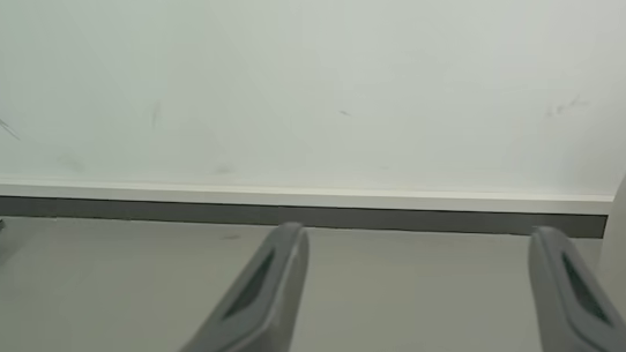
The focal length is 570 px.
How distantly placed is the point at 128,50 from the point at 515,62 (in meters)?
0.508

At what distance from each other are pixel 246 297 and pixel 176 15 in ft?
2.377

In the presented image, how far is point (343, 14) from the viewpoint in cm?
69.5

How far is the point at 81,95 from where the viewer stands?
0.884m

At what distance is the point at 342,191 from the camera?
842mm

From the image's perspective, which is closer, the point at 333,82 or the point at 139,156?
the point at 333,82

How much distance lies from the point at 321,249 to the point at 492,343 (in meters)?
0.300

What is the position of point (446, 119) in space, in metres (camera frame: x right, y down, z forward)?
(0.172, -0.076, 0.727)

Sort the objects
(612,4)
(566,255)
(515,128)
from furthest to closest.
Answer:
(515,128)
(612,4)
(566,255)

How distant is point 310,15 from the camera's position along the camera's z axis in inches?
27.98

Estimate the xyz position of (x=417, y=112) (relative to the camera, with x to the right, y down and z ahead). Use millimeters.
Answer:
(135, -84, 734)

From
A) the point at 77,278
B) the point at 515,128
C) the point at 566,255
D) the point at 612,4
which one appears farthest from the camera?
the point at 77,278

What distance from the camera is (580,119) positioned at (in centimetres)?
66.9

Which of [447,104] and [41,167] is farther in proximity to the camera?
[41,167]

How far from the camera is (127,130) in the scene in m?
0.895

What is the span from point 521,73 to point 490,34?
0.063 meters

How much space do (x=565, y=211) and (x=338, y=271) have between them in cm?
32.7

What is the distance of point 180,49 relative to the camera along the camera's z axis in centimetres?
79.2

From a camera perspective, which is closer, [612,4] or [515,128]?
[612,4]

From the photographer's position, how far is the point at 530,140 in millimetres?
706

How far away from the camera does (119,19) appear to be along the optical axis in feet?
2.609

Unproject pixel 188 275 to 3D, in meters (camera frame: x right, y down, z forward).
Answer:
(-0.176, 0.143, 0.851)

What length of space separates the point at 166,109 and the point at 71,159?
0.696ft
